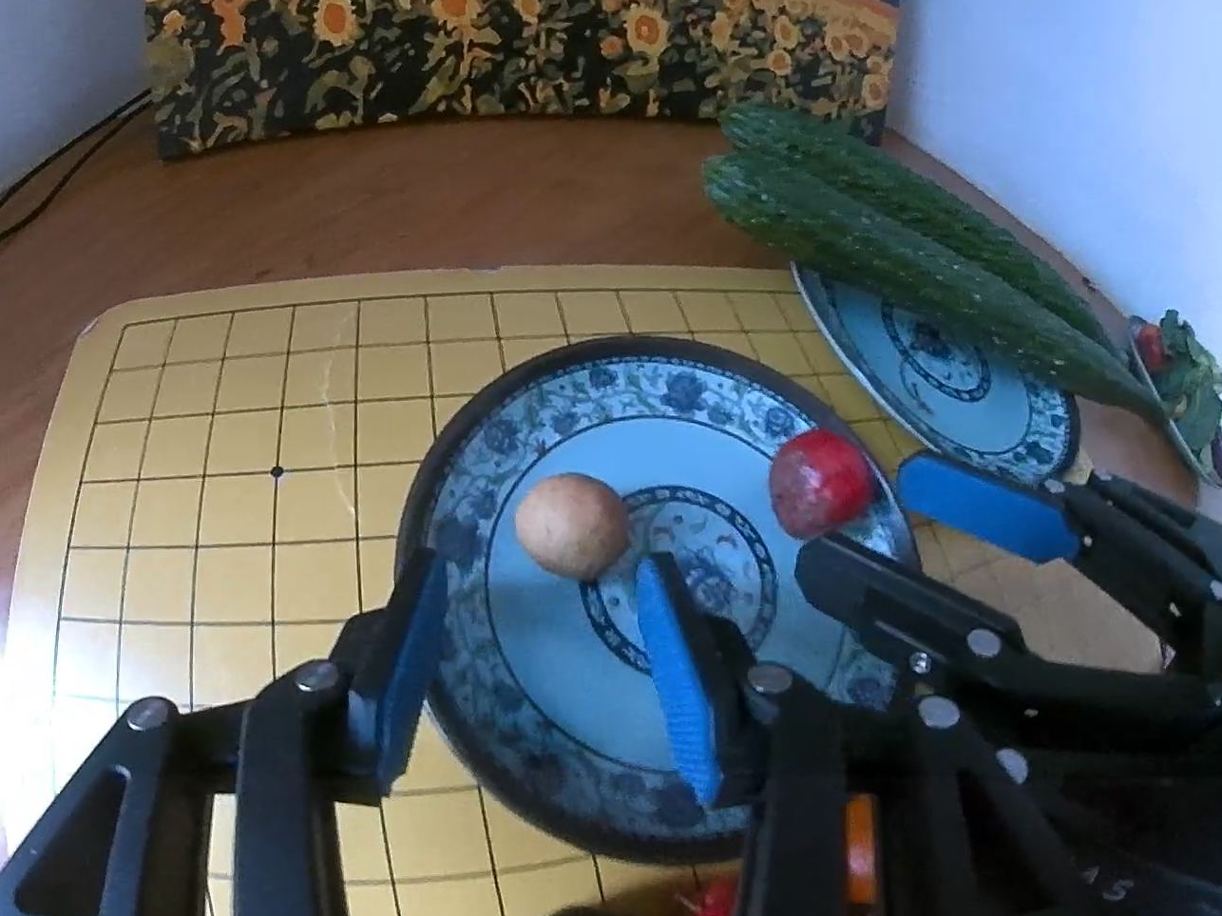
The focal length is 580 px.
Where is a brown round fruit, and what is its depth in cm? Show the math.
Position in the image: (572, 524)
Opposite edges: (533, 485), (612, 564)
Size in the image = sqrt((612 - 533)^2 + (564 - 485)^2) = 112 px
Physical size ≈ 2.6 cm
Depth = focal length * physical size / size in the image = 580 * 2.6 / 112 = 13.5 cm
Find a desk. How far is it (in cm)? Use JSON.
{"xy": [467, 215], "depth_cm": 23.7}
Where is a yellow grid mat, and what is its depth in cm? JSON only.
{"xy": [182, 490], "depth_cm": 14.7}
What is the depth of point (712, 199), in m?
0.199
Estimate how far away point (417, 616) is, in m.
0.095
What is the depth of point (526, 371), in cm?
16.6
